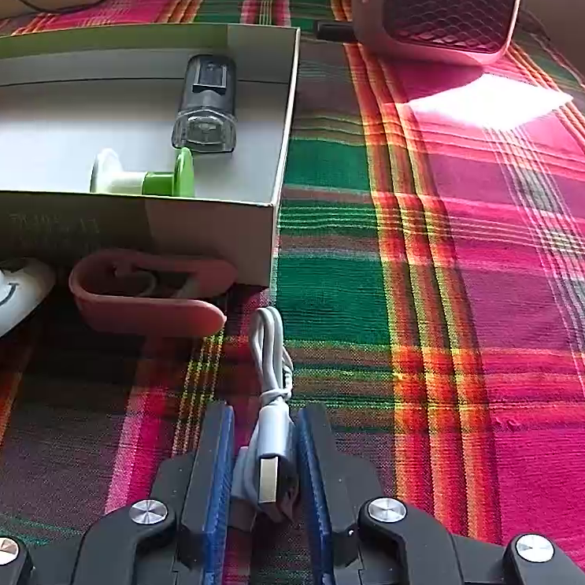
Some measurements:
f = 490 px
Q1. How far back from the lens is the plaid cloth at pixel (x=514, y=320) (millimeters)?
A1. 154 millimeters

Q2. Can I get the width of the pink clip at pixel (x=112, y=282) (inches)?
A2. 1.0 inches

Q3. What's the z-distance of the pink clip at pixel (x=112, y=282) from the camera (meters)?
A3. 0.143 meters

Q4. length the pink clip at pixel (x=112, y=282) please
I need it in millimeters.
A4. 40 millimeters

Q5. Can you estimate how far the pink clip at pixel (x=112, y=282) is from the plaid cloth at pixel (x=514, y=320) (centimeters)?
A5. 13.5 centimeters

